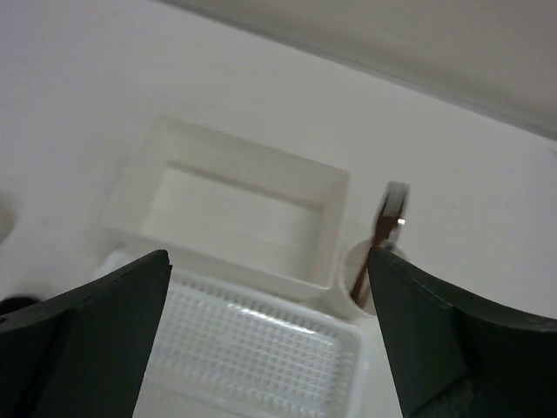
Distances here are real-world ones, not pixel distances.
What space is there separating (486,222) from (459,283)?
99 mm

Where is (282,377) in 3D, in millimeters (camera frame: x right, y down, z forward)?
(2, 168, 347)

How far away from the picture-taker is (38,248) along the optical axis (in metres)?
0.359

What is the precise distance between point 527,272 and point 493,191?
0.375 ft

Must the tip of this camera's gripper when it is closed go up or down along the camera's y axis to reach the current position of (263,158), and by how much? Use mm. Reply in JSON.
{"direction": "up", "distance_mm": 74}

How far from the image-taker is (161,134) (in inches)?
13.59

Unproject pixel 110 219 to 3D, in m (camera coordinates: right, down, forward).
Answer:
(-0.144, 0.007, 0.292)

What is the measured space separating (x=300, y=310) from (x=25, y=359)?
11.67 inches

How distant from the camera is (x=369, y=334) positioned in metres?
0.378

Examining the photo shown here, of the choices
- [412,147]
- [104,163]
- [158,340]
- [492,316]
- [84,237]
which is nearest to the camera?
[492,316]

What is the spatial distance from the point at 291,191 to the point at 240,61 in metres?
0.218

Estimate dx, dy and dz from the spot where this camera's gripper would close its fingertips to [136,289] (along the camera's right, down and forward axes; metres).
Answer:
(-0.042, 0.007, -0.036)

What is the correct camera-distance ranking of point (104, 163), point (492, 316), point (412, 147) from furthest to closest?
point (412, 147)
point (104, 163)
point (492, 316)

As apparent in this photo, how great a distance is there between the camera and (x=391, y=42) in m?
0.494

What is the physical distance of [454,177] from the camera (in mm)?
471

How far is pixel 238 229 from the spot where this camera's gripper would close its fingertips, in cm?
25.0

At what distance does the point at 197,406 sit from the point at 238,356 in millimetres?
58

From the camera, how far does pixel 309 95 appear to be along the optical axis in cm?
48.3

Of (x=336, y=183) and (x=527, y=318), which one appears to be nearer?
(x=527, y=318)

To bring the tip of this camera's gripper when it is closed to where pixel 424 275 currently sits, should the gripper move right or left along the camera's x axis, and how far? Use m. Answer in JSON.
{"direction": "right", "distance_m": 0.050}

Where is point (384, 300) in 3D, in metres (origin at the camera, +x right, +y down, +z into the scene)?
(0.038, 0.032, 0.124)

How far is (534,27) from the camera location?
1.379 feet

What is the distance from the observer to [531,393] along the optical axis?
0.056 m

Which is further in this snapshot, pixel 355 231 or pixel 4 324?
pixel 355 231

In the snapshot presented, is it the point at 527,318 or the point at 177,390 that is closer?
the point at 527,318

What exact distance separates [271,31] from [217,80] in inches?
5.24

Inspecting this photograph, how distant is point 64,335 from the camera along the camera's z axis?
0.077 m
